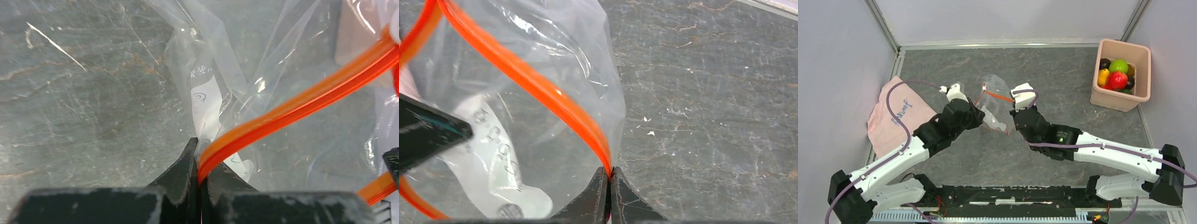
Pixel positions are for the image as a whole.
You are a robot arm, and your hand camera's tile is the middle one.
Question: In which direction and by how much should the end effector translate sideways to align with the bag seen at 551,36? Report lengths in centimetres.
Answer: Looks like 9.6 centimetres left.

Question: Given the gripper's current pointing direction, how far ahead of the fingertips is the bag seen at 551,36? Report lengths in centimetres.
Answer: The bag seen at 551,36 is 32.0 centimetres ahead.

